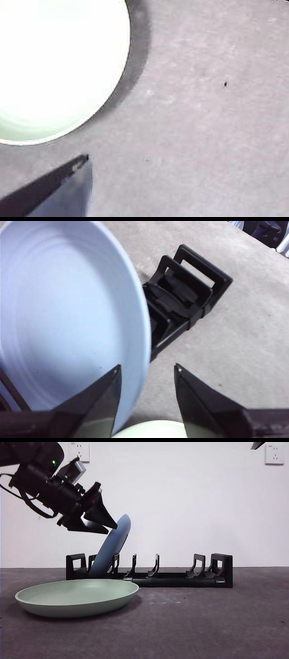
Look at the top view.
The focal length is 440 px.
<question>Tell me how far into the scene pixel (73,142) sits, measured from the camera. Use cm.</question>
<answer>Roughly 45.6 centimeters from the viewpoint.</answer>
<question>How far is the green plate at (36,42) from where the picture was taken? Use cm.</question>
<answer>Close to 48.8 centimeters.</answer>
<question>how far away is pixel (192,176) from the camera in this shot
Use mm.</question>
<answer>Depth: 412 millimeters.</answer>
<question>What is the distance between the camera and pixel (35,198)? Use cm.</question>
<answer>Close to 10.4 centimeters.</answer>
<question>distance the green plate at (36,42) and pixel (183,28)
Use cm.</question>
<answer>It comes to 15.7 centimeters.</answer>
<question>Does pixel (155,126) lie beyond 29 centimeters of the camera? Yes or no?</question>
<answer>Yes</answer>
